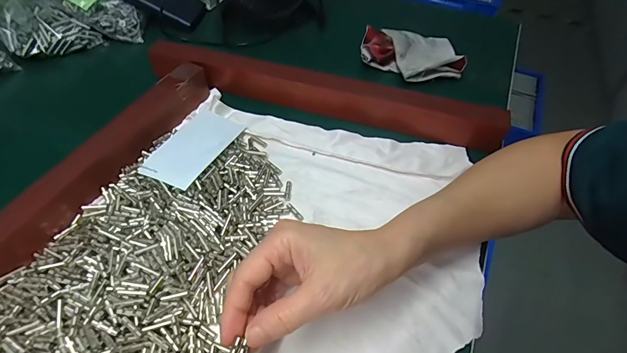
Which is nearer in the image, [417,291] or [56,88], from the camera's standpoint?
[417,291]

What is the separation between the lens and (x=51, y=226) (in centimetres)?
30.5

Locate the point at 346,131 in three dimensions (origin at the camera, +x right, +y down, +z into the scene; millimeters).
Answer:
(35, -48, 385)

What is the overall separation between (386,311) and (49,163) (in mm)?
495

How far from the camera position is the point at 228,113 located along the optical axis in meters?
0.403

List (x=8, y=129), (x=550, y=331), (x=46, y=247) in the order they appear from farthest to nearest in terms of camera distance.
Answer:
(x=550, y=331) > (x=8, y=129) > (x=46, y=247)

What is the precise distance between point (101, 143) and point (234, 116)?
0.441 feet

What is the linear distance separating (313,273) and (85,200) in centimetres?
23.5

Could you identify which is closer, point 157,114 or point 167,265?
point 167,265

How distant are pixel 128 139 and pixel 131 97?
0.209 meters

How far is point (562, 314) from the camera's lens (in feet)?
2.892

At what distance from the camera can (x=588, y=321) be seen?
861 millimetres

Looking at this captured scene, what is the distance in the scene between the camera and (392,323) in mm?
270

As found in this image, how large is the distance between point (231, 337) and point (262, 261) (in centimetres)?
4.7

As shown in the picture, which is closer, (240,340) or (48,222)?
(240,340)

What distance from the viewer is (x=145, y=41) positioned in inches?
19.20

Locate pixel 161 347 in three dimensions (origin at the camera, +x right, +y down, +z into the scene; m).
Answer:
(-0.104, 0.117, 0.244)

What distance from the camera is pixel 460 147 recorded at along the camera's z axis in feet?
1.245

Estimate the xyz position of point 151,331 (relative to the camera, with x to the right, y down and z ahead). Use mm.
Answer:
(-113, 108, 248)

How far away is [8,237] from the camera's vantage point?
29.3 centimetres

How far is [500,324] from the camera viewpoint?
3.073 ft

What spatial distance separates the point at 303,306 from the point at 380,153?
21.0cm

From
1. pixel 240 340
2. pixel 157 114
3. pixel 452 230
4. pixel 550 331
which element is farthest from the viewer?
pixel 550 331
